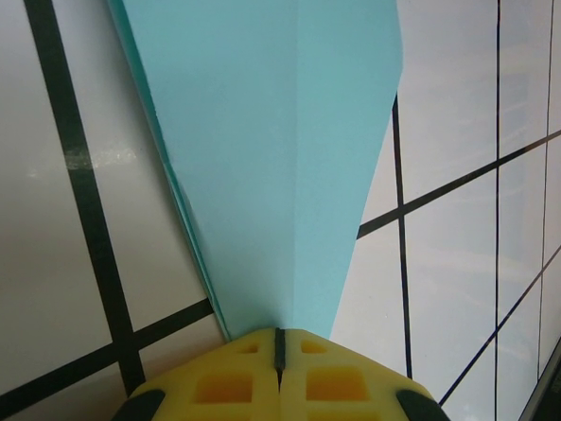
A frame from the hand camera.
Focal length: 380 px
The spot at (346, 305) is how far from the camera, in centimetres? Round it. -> 12 centimetres
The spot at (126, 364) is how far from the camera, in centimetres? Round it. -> 7 centimetres
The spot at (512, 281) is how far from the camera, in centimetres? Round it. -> 24 centimetres
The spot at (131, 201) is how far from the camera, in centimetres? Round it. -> 7 centimetres
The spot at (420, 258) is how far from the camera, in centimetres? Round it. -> 15 centimetres
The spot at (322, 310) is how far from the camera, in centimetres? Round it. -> 11 centimetres
